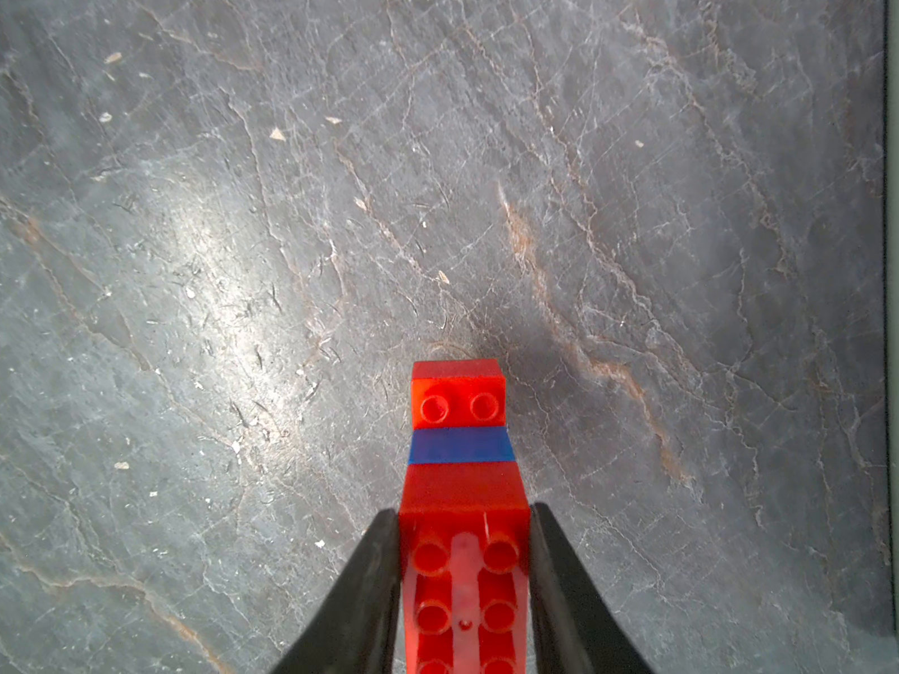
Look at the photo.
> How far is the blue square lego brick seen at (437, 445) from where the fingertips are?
26 mm
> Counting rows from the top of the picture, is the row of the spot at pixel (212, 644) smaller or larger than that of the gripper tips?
larger
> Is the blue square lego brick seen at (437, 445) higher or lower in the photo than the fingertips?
higher
